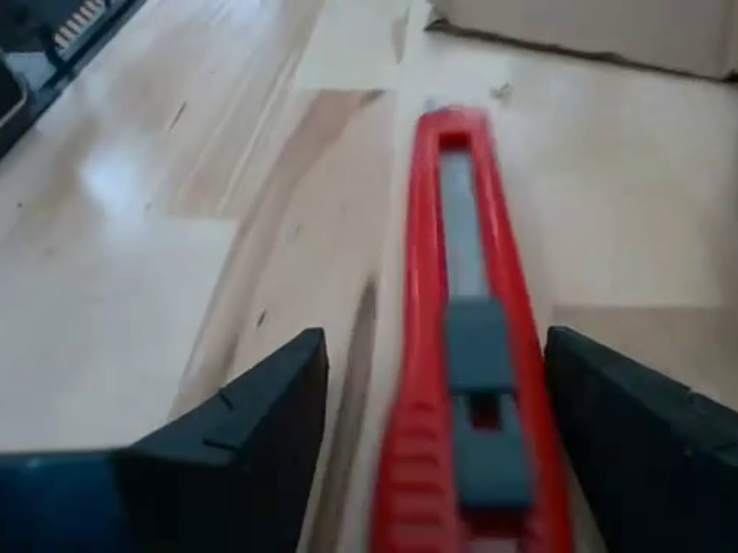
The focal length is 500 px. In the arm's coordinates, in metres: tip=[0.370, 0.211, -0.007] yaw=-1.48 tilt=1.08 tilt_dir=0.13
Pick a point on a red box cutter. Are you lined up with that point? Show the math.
Red box cutter: pixel (465, 354)
Going straight down, the gripper lands at: (448, 363)
Error right in the picture: about 0.004 m
Error up in the picture: about -0.004 m
Picture right, in the arm's axes = (cos(yaw), sin(yaw)) = (cos(-1.48), sin(-1.48)) = (0.091, -0.996)
Picture up, in the arm's axes = (-sin(yaw), cos(yaw)) = (0.996, 0.091)
Move = error right * picture right + error up * picture up = 0.004 * (0.091, -0.996) + (-0.004) * (0.996, 0.091) = (-0.004, -0.004) m
Goal = tip + move = (0.370, 0.211) + (-0.004, -0.004) = (0.366, 0.207) m
Distance to move = sqrt((-0.004)^2 + (-0.004)^2) = 0.006 m
Lined up (within 0.02 m)? 0.006 < 0.02, so yes
